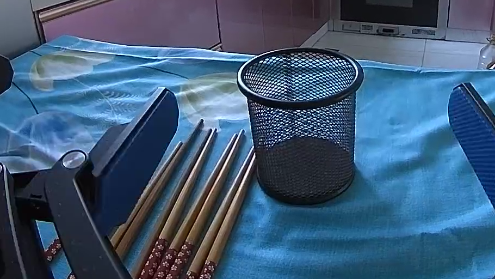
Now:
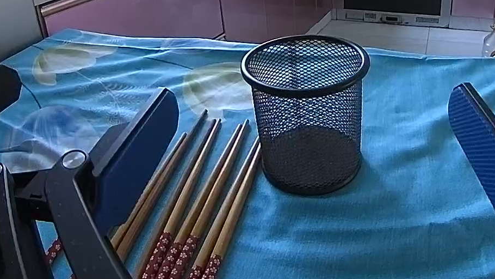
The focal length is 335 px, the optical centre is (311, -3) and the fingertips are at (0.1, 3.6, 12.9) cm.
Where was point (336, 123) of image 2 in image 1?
[330, 134]
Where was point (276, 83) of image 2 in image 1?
[271, 94]
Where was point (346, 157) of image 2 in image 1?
[340, 168]
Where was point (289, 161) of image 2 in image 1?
[283, 170]
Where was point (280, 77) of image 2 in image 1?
[275, 89]
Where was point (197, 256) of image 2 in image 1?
[192, 262]
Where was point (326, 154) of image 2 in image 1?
[320, 164]
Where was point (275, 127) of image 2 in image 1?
[270, 138]
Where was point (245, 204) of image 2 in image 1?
[240, 212]
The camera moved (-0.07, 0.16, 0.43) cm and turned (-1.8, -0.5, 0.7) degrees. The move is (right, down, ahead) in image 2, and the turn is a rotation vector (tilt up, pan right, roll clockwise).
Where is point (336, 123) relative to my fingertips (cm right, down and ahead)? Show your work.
Same point in image 1: (330, 134)
Lens distortion: small
With the camera's turn undone = (330, 134) rotated by (1.8, 0.5, -0.7) degrees = (334, 122)
Parallax in x = 334 - 336 = -2 px, too small to triangulate
Depth ≈ 20.9 cm
Right of the camera ≈ 1.7 cm
Down from the camera ≈ 8.3 cm
From the fingertips = (right, down, depth) - fingertips = (1.7, 8.3, 20.9) - (0.1, 3.6, 12.9) = (1.6, 4.7, 8.0) cm
Would the fingertips close on that exact spot? no
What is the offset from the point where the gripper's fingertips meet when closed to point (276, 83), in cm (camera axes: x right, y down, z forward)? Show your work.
Same point in image 1: (271, 94)
Lens distortion: small
With the camera's turn undone = (271, 94) rotated by (1.8, 0.5, -0.7) degrees = (275, 83)
Parallax in x = 275 - 276 = -1 px, too small to triangulate
Depth ≈ 24.5 cm
Right of the camera = (x - centre x) * depth / focal length = (276 - 311) * 24.5 / 335 = -2.6 cm
Down from the camera = (y - centre y) * depth / focal length = (83 - (-3)) * 24.5 / 335 = 6.3 cm
From the fingertips = (right, down, depth) - fingertips = (-2.6, 6.3, 24.5) - (0.1, 3.6, 12.9) = (-2.7, 2.7, 11.6) cm
Would the fingertips close on that exact spot? no
